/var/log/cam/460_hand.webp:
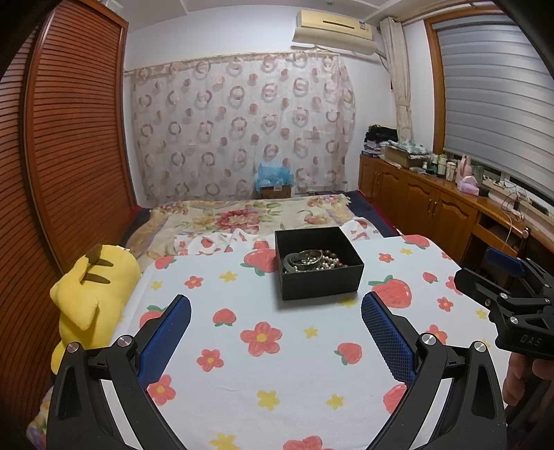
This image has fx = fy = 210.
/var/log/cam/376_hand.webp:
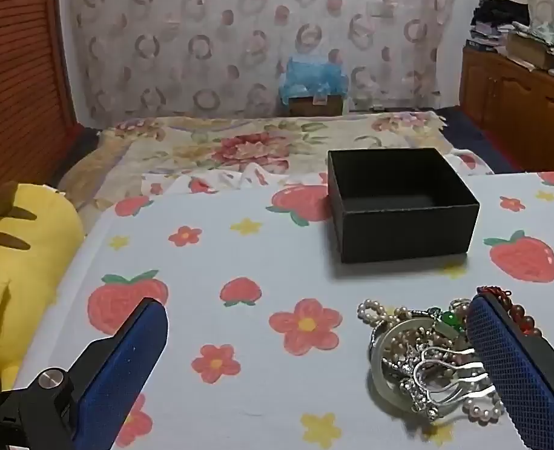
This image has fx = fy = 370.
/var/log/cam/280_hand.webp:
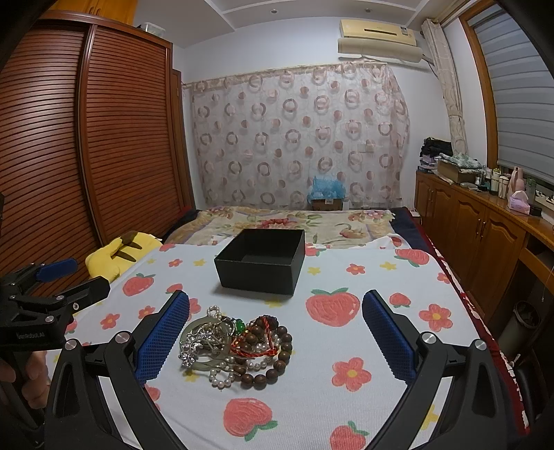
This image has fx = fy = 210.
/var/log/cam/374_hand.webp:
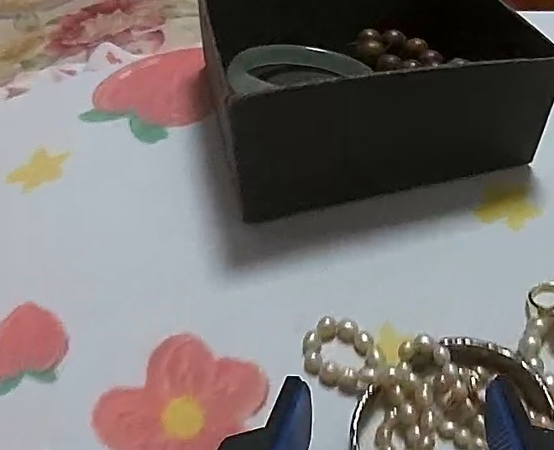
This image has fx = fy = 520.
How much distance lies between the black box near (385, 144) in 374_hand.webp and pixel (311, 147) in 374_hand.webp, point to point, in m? 0.027 meters
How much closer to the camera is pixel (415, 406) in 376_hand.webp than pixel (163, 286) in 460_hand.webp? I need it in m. 0.153 meters
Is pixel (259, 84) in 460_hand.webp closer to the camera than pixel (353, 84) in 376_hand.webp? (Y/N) Y
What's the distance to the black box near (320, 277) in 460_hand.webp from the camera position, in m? 0.305 meters
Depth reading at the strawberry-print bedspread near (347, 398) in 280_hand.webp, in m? 0.160 meters
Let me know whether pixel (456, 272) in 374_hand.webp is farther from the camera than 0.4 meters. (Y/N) N
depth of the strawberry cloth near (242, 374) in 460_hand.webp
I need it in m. 0.216 meters
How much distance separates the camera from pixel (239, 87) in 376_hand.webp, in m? 2.096 meters
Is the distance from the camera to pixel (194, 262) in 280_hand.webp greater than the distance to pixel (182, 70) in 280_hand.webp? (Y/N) N
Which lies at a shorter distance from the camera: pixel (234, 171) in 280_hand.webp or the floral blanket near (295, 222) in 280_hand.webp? The floral blanket near (295, 222) in 280_hand.webp
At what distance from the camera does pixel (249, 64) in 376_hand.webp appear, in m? 2.021 meters
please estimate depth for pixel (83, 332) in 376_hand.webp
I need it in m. 0.284 meters
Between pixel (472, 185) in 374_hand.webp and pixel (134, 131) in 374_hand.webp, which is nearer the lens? Pixel (472, 185) in 374_hand.webp
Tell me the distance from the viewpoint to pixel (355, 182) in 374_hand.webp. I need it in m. 0.191 meters
